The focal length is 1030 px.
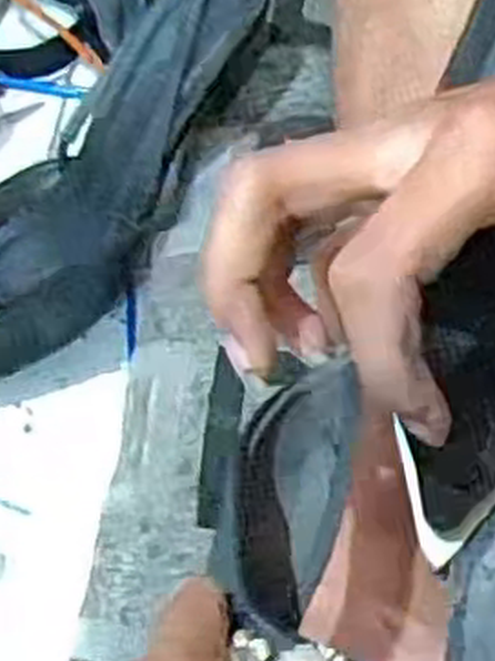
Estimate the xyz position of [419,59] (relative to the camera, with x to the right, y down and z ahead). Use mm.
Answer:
(64, -101, 378)

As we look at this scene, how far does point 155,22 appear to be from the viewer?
468 millimetres

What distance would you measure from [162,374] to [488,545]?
0.20 meters

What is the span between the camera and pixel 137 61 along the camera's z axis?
46.8 centimetres

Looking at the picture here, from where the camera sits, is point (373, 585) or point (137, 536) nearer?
point (373, 585)

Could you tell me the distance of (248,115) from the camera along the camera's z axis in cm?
47.2

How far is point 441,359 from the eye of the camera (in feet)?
0.98

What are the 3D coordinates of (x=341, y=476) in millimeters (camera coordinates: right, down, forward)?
(24, 37, 258)

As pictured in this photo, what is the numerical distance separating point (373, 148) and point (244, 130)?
0.22 m

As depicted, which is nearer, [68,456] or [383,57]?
[383,57]

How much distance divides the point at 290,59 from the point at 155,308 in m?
0.14

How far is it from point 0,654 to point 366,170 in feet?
0.93

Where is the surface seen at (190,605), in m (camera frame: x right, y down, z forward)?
(-0.010, 0.051, 0.191)

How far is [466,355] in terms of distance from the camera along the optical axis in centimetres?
29.8

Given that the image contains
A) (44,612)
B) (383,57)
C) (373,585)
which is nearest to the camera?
(373,585)

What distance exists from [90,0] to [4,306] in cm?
19.9

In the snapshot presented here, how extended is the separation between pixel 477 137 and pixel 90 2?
371 mm

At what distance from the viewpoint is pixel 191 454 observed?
40.7 centimetres

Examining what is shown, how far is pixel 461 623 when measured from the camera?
0.25 metres

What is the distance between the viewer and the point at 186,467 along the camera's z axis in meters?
0.41

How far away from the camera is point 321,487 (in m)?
0.26

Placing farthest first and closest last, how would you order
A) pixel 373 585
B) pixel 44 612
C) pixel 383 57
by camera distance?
pixel 44 612
pixel 383 57
pixel 373 585
